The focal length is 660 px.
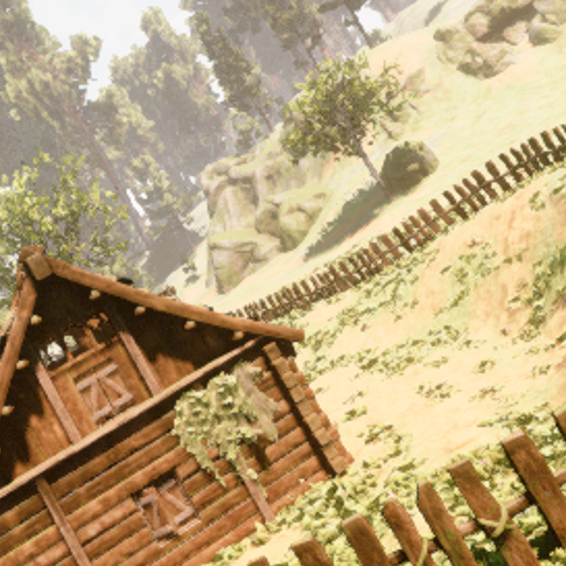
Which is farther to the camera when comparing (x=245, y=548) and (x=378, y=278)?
(x=378, y=278)

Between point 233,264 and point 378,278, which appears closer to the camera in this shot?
point 378,278

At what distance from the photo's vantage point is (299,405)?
623 inches

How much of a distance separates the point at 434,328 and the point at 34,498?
573 inches

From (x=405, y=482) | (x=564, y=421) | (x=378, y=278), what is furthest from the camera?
(x=378, y=278)

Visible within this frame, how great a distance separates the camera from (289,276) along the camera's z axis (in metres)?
45.2

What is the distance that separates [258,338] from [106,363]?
11.7 ft

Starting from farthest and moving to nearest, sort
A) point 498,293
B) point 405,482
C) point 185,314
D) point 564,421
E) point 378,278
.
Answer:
point 378,278
point 498,293
point 185,314
point 405,482
point 564,421

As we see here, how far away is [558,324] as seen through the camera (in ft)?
59.7

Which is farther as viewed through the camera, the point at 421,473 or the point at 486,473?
the point at 421,473

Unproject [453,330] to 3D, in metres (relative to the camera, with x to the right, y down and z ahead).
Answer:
(5.14, 1.48, 22.77)

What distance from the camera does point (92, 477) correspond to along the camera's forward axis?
14121 mm

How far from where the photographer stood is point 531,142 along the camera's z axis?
2376cm

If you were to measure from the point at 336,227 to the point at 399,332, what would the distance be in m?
26.7

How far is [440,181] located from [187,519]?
3327 centimetres

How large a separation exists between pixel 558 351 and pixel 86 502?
1123 centimetres

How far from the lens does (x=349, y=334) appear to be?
1075 inches

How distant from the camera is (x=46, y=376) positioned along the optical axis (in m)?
14.2

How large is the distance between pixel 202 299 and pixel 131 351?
52.8m

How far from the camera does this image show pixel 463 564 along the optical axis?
7676 millimetres

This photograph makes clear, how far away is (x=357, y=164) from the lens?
59394mm

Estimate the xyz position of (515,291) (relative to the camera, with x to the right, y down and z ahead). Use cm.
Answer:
(638, 19, 2076)

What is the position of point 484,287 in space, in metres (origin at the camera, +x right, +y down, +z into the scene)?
(5.96, 0.08, 22.28)
